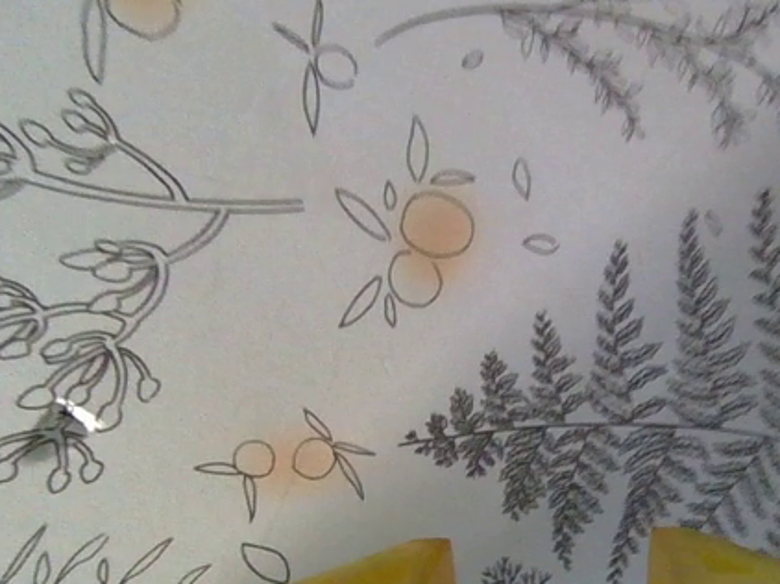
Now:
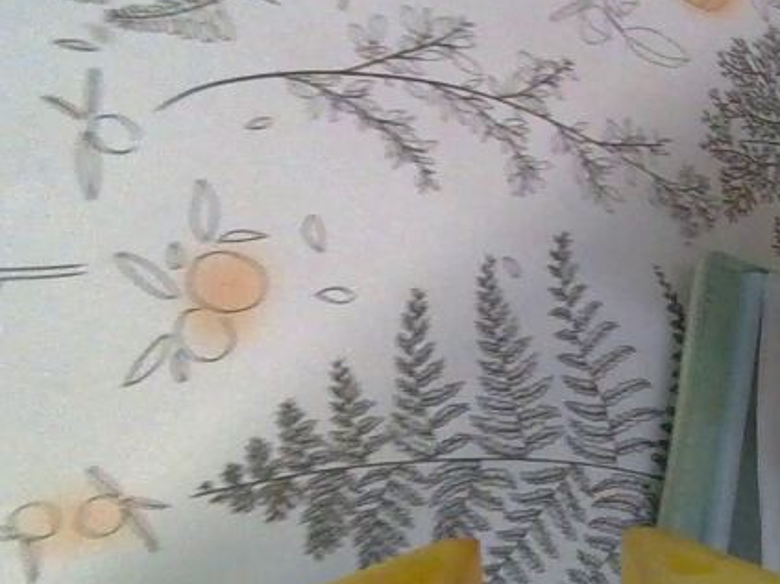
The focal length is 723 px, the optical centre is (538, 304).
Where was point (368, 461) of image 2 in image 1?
[566, 420]
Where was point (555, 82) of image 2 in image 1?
[762, 27]
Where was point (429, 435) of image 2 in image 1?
[626, 397]
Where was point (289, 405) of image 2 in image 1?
[492, 357]
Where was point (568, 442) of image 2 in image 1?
[761, 414]
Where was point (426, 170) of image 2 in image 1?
[631, 117]
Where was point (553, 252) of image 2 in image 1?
[755, 210]
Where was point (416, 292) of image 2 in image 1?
[618, 246]
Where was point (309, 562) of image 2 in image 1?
[506, 521]
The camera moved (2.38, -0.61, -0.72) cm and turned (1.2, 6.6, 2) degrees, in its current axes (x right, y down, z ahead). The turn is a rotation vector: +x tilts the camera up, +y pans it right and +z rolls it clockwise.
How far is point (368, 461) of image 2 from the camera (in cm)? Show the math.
Same point in image 1: (566, 420)
Lens distortion: small
Corrected for the turn = (566, 420) rotated by (-1.2, -6.6, -2) degrees = (487, 436)
Shift in x = 487 - 368 = 119 px
Pixels from centre = 487 - 538 = -51 px
Depth = (focal length * move right - pixels from centre * move ahead) / shift = (723 * 2.38 - (-51) * (-0.72)) / 119 = (1720.74 - 36.72) / 119 = 1684.02 / 119 = 14.2 cm
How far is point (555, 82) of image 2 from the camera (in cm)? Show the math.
Same point in image 1: (762, 27)
Lens distortion: small
Corrected for the turn = (762, 27) rotated by (-1.2, -6.6, -2) degrees = (663, 46)
Shift in x = 663 - 555 = 108 px
Pixels from centre = 663 - 538 = 125 px
Depth = (focal length * move right - pixels from centre * move ahead) / shift = (723 * 2.38 - 125 * (-0.72)) / 108 = (1720.74 - (-90)) / 108 = 1810.74 / 108 = 16.8 cm
